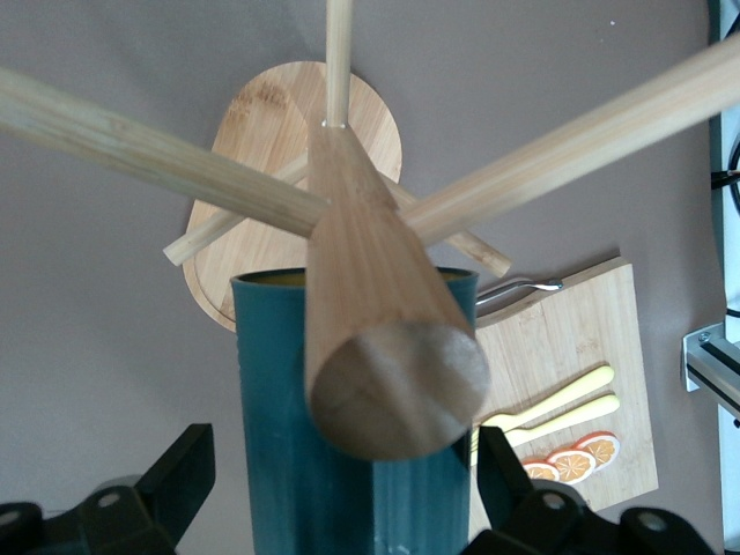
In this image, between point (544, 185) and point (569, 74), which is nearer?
point (544, 185)

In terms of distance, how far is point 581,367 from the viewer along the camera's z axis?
1.402 feet

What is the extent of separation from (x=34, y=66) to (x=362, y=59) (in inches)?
8.07

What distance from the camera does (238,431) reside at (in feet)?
1.40

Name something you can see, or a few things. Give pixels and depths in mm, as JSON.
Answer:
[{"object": "cup", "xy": [347, 498], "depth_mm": 102}]

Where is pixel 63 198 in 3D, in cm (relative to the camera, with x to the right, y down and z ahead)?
(-21.8, -5.9, 31.2)

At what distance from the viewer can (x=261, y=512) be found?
116 mm

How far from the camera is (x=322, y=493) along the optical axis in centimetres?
10.3

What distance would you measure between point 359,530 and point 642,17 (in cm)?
37.4

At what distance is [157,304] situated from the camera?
1.175 feet

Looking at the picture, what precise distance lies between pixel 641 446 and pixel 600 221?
282mm

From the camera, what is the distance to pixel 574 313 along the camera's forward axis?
15.68 inches

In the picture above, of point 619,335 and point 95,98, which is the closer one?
point 95,98

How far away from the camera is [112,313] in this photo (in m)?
0.36

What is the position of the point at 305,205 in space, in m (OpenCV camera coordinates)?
(-0.014, -0.016, 0.094)

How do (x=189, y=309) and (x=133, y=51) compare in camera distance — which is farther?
(x=189, y=309)

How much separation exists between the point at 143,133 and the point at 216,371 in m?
0.35

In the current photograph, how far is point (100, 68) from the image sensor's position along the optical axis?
0.922 feet
